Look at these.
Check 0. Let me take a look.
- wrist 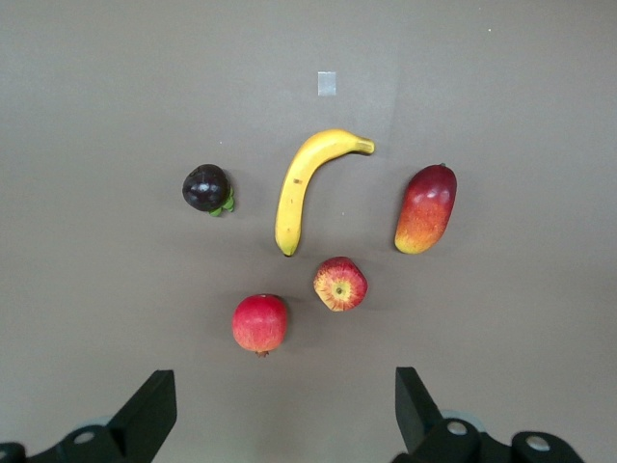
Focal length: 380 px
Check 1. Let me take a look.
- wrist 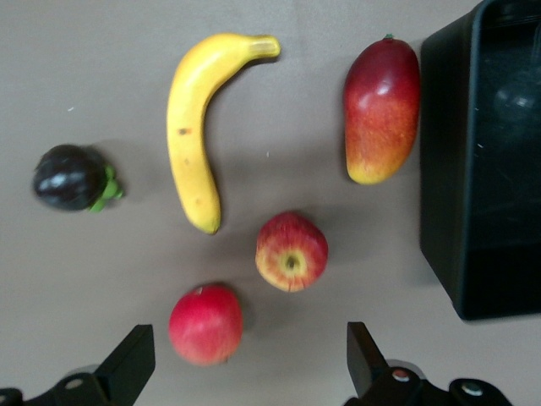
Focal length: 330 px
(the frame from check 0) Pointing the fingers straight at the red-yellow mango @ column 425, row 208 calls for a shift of 0.149m to the right and 0.070m up.
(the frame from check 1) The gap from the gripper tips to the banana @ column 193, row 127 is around 0.186m.
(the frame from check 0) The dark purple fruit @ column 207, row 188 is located 0.354m from the end effector's fingertips.
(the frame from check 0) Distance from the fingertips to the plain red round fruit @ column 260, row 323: 0.337m.
